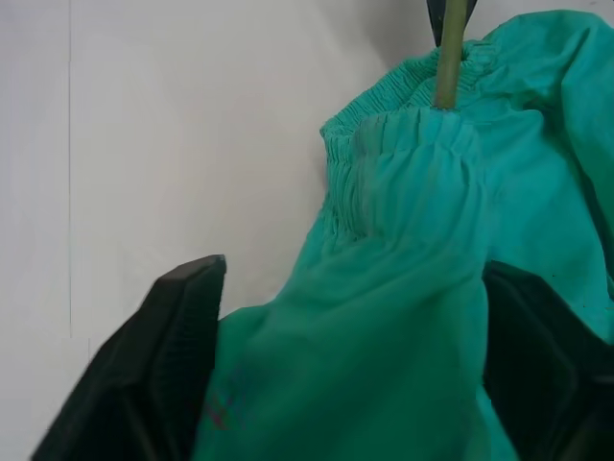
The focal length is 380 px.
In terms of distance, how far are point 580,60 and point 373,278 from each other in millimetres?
130

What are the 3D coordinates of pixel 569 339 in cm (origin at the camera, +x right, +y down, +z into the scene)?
(4.4, 1.8, 6.3)

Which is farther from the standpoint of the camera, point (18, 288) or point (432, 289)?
point (18, 288)

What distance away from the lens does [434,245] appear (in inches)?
3.11

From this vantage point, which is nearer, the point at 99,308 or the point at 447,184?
the point at 447,184

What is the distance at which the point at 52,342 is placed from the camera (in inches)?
9.31

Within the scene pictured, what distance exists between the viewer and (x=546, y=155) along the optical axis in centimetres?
13.9

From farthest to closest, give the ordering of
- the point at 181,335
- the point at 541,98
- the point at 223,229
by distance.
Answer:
the point at 223,229, the point at 541,98, the point at 181,335

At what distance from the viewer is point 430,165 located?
0.286ft

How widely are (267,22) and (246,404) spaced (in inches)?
10.88

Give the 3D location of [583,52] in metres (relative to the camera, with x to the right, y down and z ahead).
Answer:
(0.104, -0.068, 0.141)

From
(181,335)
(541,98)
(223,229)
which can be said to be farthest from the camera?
(223,229)

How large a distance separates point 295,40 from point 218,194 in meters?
0.123

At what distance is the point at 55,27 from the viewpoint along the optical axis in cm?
35.6

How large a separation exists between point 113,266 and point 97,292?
19 mm

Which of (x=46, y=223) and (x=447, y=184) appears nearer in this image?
(x=447, y=184)

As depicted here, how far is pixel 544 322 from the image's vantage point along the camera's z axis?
0.066 metres

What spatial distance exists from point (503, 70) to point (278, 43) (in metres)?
0.169

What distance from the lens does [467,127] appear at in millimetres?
96

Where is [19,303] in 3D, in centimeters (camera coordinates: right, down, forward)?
(-19.6, 4.9, 25.3)

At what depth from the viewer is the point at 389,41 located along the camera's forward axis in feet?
0.789

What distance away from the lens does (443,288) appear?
0.237 ft

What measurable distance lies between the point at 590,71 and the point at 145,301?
0.553 ft
